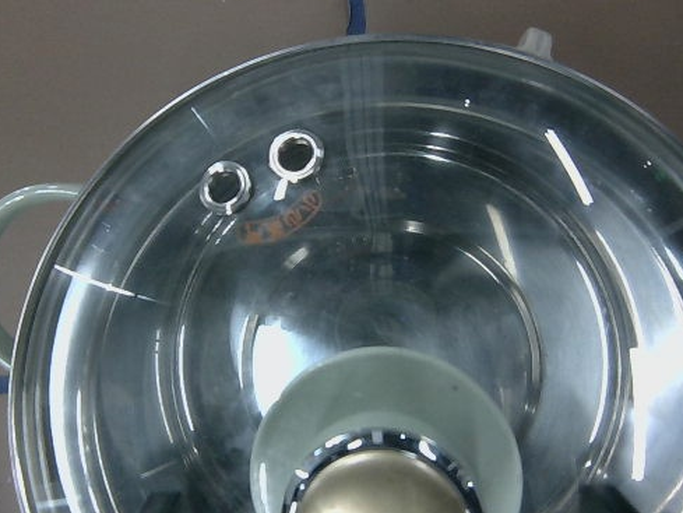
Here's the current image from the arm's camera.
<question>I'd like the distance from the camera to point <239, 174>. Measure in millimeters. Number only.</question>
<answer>219</answer>
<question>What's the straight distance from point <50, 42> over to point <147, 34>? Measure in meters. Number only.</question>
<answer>0.052</answer>
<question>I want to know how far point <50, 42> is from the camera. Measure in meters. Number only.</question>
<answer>0.335</answer>
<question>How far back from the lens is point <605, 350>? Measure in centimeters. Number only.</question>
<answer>23.7</answer>
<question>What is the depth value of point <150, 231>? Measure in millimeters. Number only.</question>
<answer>217</answer>
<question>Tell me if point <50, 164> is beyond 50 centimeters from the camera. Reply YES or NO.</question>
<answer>NO</answer>
